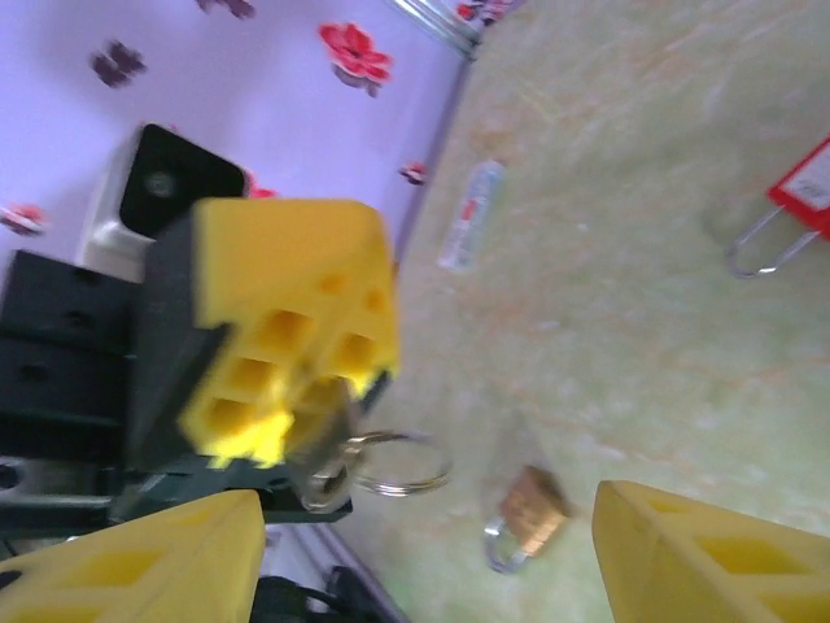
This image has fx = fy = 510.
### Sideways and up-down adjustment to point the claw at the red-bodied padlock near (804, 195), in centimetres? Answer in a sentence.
Go 19.9 cm right and 1.9 cm up.

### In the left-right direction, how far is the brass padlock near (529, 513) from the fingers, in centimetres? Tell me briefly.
Estimate: 7.3 cm right.

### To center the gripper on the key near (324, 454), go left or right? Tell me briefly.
Hmm, left.

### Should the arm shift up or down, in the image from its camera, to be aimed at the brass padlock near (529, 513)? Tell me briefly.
Down, in its own frame.

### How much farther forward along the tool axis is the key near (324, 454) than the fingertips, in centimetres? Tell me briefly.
Around 3.0 cm to go.

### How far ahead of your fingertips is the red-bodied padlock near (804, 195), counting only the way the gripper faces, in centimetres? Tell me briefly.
Around 19.2 cm to go.

